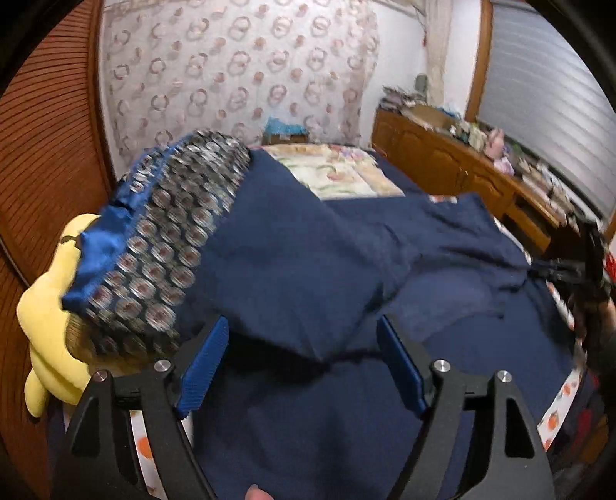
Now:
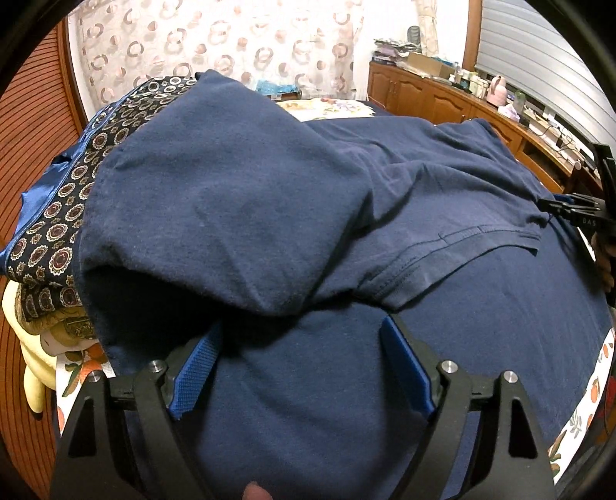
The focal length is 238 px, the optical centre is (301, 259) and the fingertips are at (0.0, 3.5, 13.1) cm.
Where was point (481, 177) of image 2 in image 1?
[467, 256]
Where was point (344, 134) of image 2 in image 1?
[360, 215]
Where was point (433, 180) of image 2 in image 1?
[427, 262]
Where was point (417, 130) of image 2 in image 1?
[419, 209]
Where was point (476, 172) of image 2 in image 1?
[464, 253]
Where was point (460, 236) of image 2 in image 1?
[442, 308]
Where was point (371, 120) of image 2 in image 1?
[382, 201]
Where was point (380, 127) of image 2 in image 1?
[389, 208]
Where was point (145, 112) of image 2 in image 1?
[201, 176]
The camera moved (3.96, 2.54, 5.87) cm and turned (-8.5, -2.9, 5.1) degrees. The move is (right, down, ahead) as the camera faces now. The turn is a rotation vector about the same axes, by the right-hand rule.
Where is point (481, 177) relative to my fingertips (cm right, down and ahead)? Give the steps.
In image 1: (467, 256)
Lens distortion: too large to triangulate
Depth by eye ≈ 18.9 cm
Right of the camera ≈ 19.3 cm
Down from the camera ≈ -8.8 cm
Offset = (right, down, depth) − fingertips = (19.3, -8.8, 18.9) − (0.0, 3.5, 13.1) = (19.3, -12.3, 5.8) cm
Between the fingers? no
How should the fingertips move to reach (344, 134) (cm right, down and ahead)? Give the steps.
In image 1: (360, 215)
Lens distortion: too large to triangulate
Depth by eye ≈ 21.9 cm
Right of the camera ≈ 4.4 cm
Down from the camera ≈ -13.0 cm
Offset = (right, down, depth) − fingertips = (4.4, -13.0, 21.9) − (0.0, 3.5, 13.1) = (4.4, -16.5, 8.8) cm
Between the fingers? no
